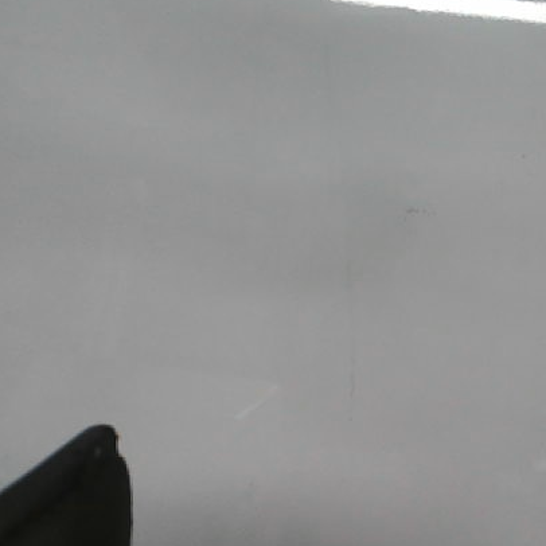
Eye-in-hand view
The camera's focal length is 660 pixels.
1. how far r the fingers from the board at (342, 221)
Close to 20.8 cm.
